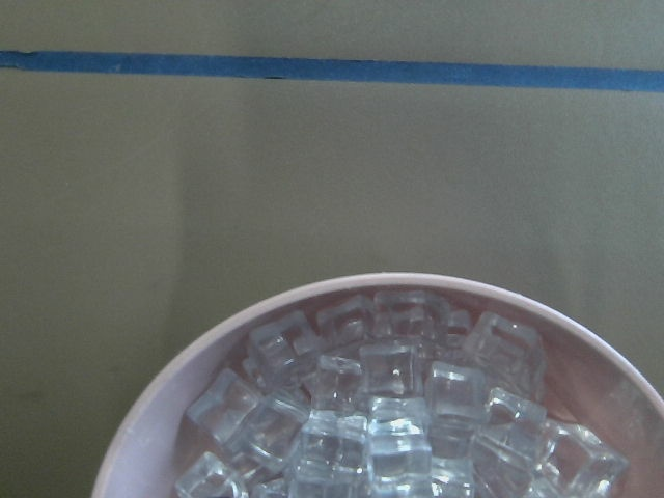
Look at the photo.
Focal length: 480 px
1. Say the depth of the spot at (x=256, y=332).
It's roughly 0.193m from the lens.
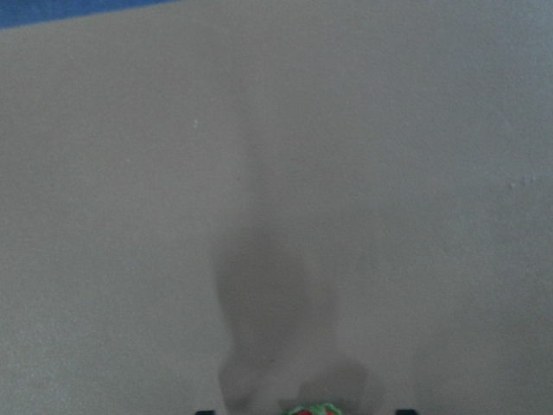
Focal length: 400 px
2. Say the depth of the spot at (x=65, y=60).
It's roughly 0.126m from the lens.
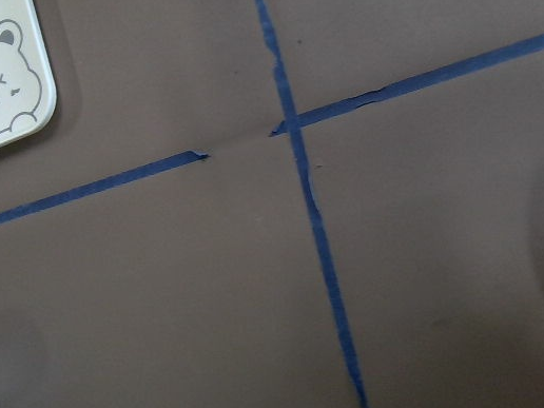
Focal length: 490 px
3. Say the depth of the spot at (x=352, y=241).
It's roughly 0.365m from the lens.
